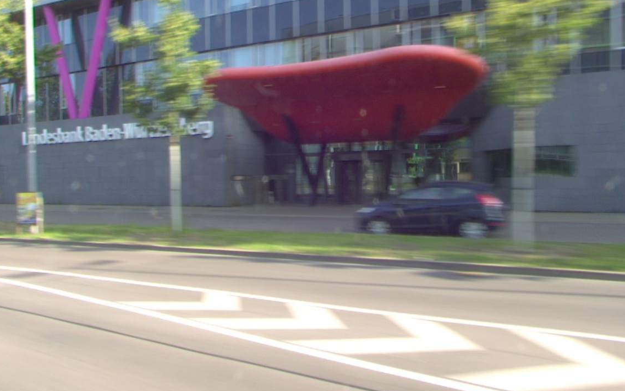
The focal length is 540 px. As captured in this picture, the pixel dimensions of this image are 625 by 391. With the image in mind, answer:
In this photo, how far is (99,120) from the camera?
102 feet

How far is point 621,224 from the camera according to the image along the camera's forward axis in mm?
15766

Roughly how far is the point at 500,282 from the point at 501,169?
15.4 m

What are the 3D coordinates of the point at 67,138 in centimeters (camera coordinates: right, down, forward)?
(-1453, -327, 3220)

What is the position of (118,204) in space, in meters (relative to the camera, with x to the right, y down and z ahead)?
(-10.82, 0.44, 30.28)

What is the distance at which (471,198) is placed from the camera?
1340cm

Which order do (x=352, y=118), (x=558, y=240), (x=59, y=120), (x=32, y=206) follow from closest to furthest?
(x=558, y=240) → (x=32, y=206) → (x=352, y=118) → (x=59, y=120)

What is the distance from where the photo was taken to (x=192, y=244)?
1259 centimetres

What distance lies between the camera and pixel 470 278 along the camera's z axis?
8430mm

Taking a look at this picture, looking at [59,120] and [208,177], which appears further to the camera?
[59,120]

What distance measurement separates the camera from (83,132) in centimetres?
3167

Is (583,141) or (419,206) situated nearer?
(419,206)

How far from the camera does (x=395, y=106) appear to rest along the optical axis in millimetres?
21595

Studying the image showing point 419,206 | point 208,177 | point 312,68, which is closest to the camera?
point 419,206

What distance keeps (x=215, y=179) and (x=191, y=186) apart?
1.60 metres

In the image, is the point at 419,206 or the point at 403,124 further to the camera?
the point at 403,124

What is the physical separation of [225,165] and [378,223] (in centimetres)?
1421

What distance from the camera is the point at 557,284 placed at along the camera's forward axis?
26.0 ft

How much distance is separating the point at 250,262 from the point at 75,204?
76.8 feet

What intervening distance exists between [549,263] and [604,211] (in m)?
11.7

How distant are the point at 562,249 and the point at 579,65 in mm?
11889

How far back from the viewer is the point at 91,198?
31.6 metres

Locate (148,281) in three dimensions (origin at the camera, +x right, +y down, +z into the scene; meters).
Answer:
(-2.51, 1.25, 8.34)
